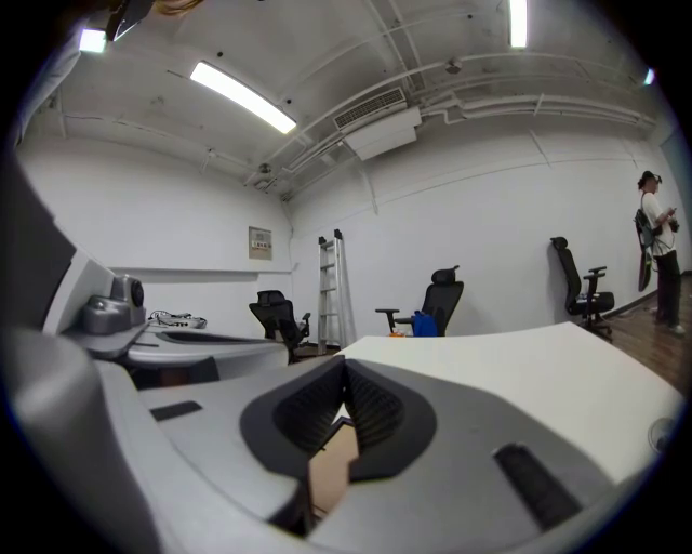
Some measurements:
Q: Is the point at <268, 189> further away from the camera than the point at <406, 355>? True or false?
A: true
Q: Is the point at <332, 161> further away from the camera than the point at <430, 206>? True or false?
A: true
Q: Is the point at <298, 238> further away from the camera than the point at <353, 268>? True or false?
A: true
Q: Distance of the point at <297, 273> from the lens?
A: 9.8 ft
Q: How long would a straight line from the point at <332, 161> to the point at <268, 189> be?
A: 4.3 ft
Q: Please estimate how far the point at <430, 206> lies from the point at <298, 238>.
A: 7.6 ft
